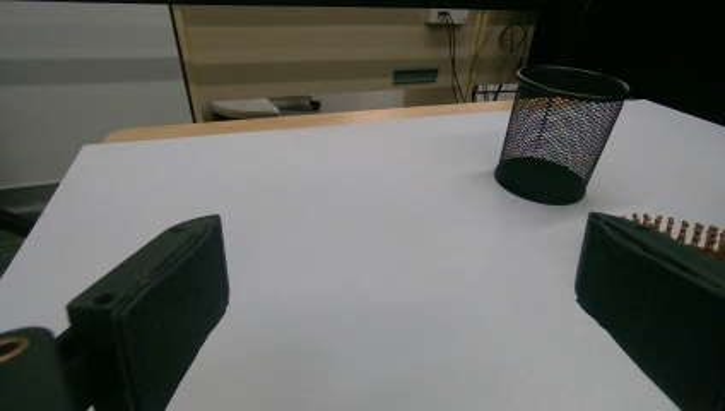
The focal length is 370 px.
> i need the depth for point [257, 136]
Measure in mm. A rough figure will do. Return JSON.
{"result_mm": 416}
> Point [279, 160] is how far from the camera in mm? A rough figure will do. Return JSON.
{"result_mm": 369}
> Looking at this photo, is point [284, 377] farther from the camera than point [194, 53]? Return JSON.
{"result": false}
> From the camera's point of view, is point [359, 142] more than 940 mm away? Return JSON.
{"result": false}
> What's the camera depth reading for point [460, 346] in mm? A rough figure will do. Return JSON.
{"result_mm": 200}
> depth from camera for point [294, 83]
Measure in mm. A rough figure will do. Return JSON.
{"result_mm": 1458}
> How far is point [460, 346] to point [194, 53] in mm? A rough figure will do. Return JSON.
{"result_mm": 1385}
